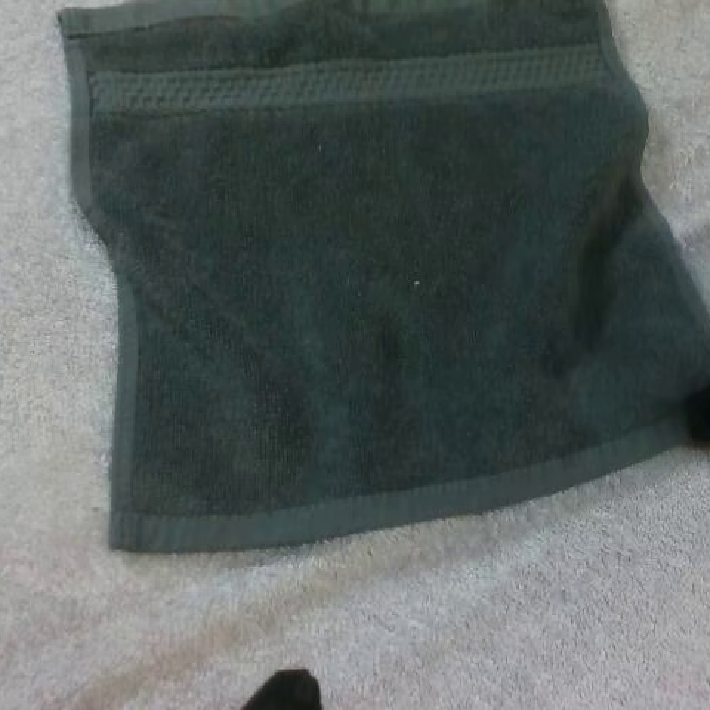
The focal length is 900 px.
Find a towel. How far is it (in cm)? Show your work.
Pixel: (380, 281)
Edge pixels: (117, 283), (665, 224)
Span in the image = √((665 - 117)² + (283 - 224)²) = 551 px
Real span ≈ 25.1 cm
Distance = focal length × real span / span in the image = 900 × 25.1 / 551 = 41.0 cm
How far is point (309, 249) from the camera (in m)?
0.40
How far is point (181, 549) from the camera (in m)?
0.35
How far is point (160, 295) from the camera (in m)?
0.38
